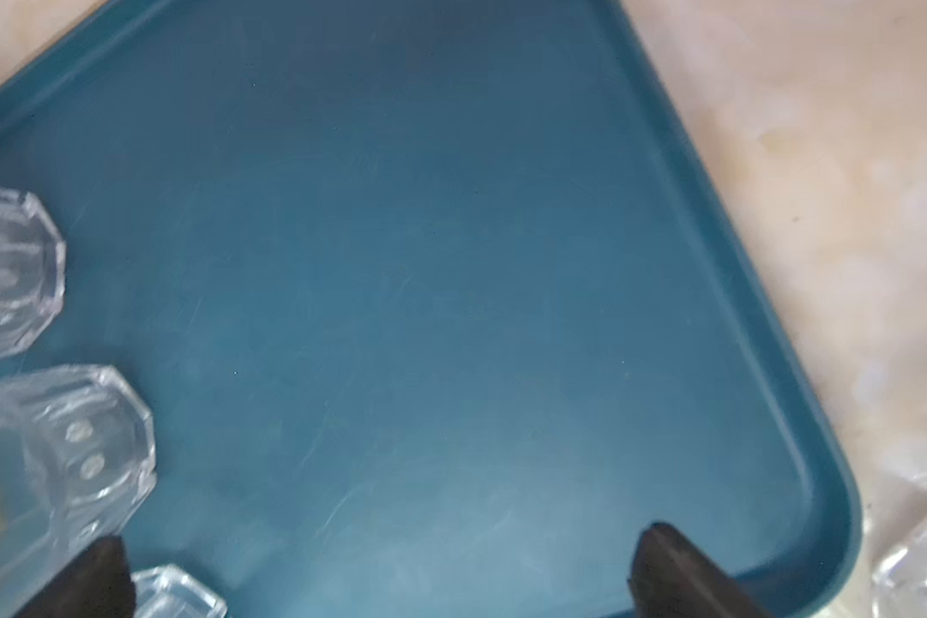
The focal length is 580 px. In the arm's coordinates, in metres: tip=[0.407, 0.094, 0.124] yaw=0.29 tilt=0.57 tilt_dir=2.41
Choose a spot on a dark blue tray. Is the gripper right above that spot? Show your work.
Dark blue tray: at (414, 286)
Where the gripper would land: (488, 401)
Offset right in the picture ≈ -0.027 m
Offset up in the picture ≈ 0.036 m
Picture right, in the arm's axes = (cos(yaw), sin(yaw)) = (cos(0.29), sin(0.29)) = (0.958, 0.286)
Picture up, in the arm's axes = (-sin(yaw), cos(yaw)) = (-0.286, 0.958)
Move = offset right · picture right + offset up · picture up = -0.027 · (0.958, 0.286) + 0.036 · (-0.286, 0.958) = (-0.036, 0.027) m
Goal = tip + move = (0.407, 0.094) + (-0.036, 0.027) = (0.371, 0.121) m
Distance to move = √((-0.036)² + 0.027²) = 0.045 m
Lined up (within 0.02 m)? 0.045 ≥ 0.02, so no
